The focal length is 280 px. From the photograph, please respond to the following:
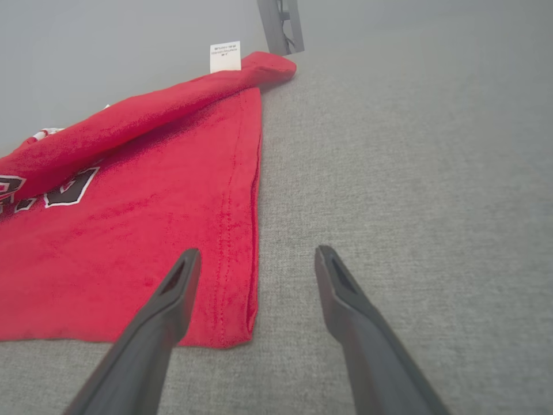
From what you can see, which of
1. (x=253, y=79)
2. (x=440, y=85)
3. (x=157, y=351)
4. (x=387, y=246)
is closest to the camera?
(x=157, y=351)

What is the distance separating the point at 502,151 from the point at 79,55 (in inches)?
29.52

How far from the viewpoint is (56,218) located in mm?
185

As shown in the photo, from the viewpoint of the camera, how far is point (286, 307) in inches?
4.44

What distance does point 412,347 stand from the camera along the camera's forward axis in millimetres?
93

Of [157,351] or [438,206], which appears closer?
[157,351]

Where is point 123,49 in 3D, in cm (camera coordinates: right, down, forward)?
(-32.2, -33.4, 56.4)

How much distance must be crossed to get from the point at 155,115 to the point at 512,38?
0.876 ft

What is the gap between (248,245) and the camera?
0.432ft

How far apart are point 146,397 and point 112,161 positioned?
0.205 metres

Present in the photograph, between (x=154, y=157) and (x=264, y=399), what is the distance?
176 mm

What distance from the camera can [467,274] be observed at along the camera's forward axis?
105 millimetres

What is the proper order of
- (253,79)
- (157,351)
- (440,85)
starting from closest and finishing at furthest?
1. (157,351)
2. (440,85)
3. (253,79)

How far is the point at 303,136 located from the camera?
0.184 m

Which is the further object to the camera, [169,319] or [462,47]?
[462,47]

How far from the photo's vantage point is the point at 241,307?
11.2cm

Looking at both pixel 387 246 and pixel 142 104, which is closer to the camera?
pixel 387 246

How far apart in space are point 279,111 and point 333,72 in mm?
65

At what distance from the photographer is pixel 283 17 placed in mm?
532

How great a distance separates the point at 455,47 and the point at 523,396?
0.233 meters

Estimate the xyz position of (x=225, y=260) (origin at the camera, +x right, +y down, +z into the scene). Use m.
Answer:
(-0.024, 0.025, 0.131)

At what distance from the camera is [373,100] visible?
19.4cm

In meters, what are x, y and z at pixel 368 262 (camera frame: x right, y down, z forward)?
(0.037, 0.022, 0.116)
